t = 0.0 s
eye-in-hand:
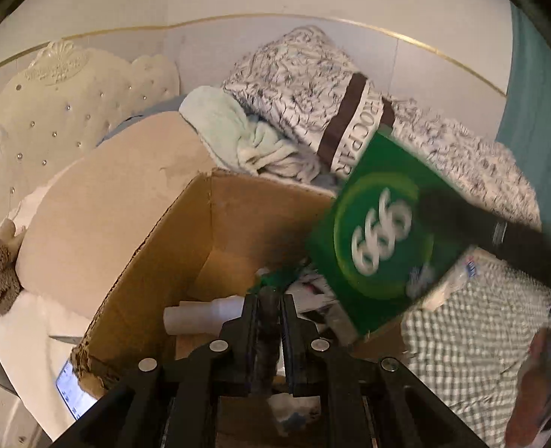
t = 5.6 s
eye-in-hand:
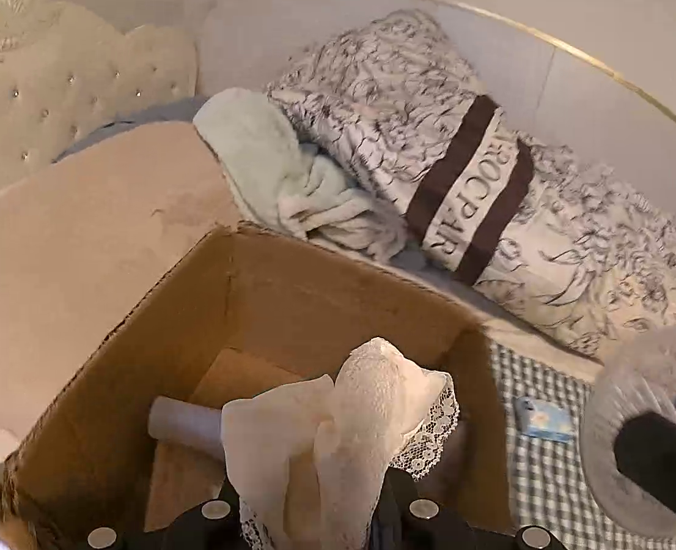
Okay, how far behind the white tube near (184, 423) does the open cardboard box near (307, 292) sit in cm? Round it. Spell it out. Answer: Nine centimetres
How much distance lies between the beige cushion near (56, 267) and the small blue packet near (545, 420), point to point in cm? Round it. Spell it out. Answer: Fifty-six centimetres
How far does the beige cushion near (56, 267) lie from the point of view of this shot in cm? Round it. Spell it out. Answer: Thirty centimetres
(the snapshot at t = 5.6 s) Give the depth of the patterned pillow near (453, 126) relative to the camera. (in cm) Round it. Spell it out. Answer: Fifty-one centimetres
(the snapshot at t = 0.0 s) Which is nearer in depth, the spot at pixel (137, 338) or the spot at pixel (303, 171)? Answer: The spot at pixel (137, 338)
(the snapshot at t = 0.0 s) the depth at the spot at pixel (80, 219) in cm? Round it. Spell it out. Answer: Twenty-eight centimetres
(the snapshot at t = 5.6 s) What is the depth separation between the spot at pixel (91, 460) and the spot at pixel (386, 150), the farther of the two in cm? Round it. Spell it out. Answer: Thirty-five centimetres
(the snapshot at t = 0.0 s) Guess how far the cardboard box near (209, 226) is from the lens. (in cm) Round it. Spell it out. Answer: Thirty-three centimetres
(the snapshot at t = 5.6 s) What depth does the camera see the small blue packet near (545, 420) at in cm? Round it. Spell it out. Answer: Thirty-seven centimetres
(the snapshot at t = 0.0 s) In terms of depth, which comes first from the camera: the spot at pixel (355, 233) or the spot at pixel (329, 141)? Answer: The spot at pixel (355, 233)
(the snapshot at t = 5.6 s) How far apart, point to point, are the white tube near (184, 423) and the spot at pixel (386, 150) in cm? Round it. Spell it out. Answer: Forty-three centimetres
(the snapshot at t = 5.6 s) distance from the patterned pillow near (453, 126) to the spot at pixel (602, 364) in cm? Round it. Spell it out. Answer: Forty-six centimetres
